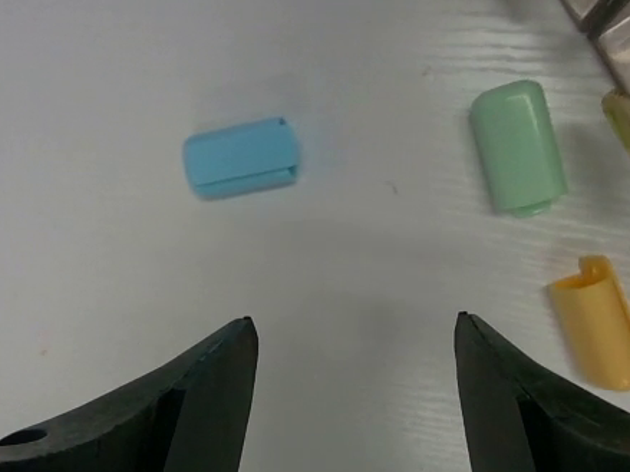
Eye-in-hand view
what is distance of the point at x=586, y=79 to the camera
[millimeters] 184 mm
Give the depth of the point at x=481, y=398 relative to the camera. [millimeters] 110 mm
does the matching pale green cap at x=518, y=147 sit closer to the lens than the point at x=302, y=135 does yes
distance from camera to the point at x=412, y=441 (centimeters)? 21.4 cm
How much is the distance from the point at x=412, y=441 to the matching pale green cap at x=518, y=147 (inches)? 4.6 in
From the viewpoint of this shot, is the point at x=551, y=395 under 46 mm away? no
